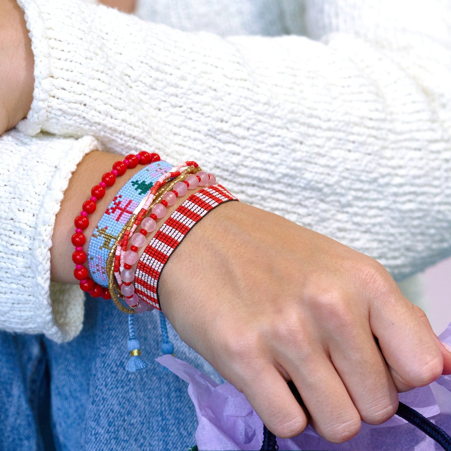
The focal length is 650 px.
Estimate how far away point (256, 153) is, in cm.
28.8
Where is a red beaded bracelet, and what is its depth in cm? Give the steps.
Position in the image: (91, 208)
Edges: (80, 287), (129, 154)
Size in pixels = √((129 - 80)² + (287 - 154)²) = 142 px
Actual size ≈ 5.5 cm
Depth = focal length × actual size / size in pixels = 650 × 5.5 / 142 = 25.2 cm
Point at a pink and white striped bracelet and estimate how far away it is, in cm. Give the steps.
Position in the image: (174, 239)
Edges: (135, 292), (218, 184)
Size in pixels = √((218 - 135)² + (292 - 184)²) = 136 px
Actual size ≈ 5.2 cm
Depth = focal length × actual size / size in pixels = 650 × 5.2 / 136 = 24.9 cm
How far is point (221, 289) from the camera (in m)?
0.236
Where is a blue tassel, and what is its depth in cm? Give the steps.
Position in the image: (134, 350)
Edges: (129, 315), (136, 370)
Size in pixels = √((136 - 129)² + (370 - 315)²) = 55 px
Actual size ≈ 2.3 cm
Depth = focal length × actual size / size in pixels = 650 × 2.3 / 55 = 27.2 cm
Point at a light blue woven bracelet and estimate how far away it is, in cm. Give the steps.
Position in the image: (120, 217)
Edges: (89, 270), (160, 159)
Size in pixels = √((160 - 89)² + (270 - 159)²) = 132 px
Actual size ≈ 5.1 cm
Depth = focal length × actual size / size in pixels = 650 × 5.1 / 132 = 25.1 cm
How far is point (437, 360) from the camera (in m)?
0.221
